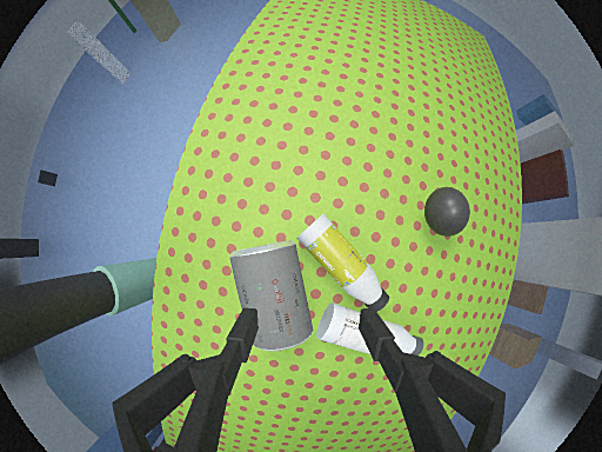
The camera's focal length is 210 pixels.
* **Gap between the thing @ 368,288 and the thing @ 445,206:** 97 mm
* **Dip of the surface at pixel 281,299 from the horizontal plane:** 23°
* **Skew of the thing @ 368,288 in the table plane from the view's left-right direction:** 48°
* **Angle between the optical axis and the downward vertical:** 2°
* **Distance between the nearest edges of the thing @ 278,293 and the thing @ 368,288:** 6 mm
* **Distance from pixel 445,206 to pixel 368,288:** 135 mm
